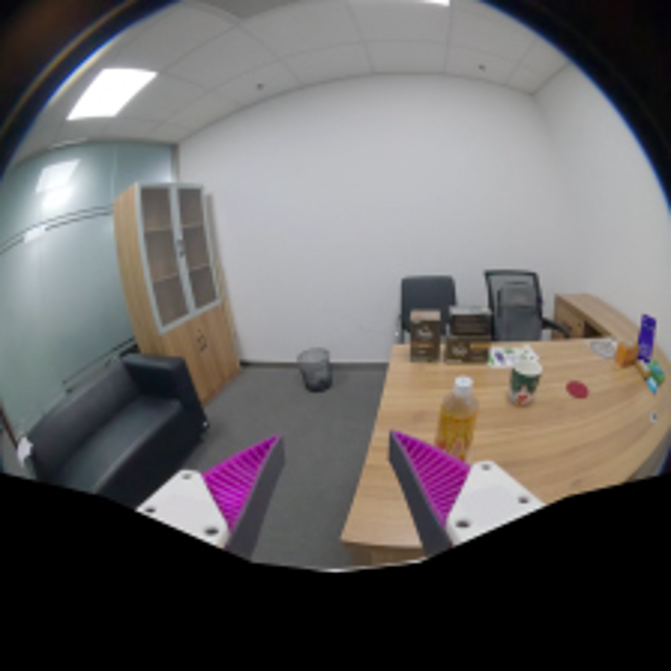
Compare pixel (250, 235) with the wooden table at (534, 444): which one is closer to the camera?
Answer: wooden table at (534, 444)
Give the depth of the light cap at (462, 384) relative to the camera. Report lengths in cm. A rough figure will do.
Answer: 37
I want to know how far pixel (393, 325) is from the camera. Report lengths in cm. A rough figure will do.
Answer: 197
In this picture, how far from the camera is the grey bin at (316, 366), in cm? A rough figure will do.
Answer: 194
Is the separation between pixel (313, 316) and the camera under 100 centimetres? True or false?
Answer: False
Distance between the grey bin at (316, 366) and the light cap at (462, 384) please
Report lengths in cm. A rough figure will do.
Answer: 162
